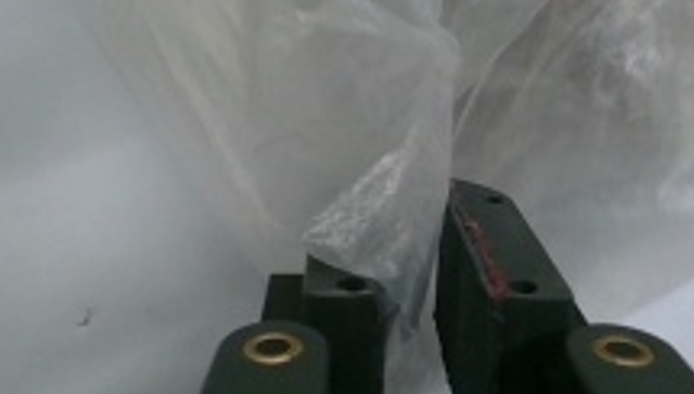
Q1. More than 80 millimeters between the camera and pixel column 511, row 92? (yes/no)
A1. Yes

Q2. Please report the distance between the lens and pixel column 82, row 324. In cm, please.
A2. 10.5 centimeters

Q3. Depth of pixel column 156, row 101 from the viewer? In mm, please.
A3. 108 millimeters

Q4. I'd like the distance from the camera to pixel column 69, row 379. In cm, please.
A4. 10.0 centimeters

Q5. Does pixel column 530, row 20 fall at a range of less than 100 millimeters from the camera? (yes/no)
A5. No

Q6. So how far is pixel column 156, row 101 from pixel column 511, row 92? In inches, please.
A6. 2.5 inches

